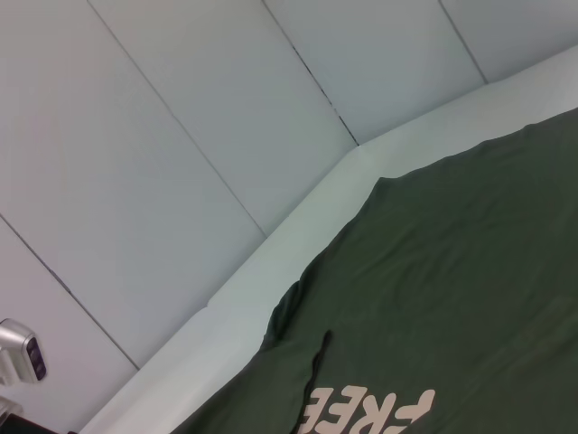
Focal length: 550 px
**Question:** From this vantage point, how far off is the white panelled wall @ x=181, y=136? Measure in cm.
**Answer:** Roughly 115.6 centimeters from the viewpoint.

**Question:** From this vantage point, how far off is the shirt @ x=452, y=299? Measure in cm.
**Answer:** Roughly 51.4 centimeters from the viewpoint.

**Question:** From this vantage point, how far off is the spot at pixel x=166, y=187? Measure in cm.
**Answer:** Roughly 111.4 centimeters from the viewpoint.

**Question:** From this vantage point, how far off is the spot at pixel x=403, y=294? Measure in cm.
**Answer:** Roughly 58.4 centimeters from the viewpoint.

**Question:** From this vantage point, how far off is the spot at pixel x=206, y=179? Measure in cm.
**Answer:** Roughly 117.5 centimeters from the viewpoint.

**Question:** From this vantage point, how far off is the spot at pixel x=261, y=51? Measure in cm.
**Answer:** Roughly 132.9 centimeters from the viewpoint.

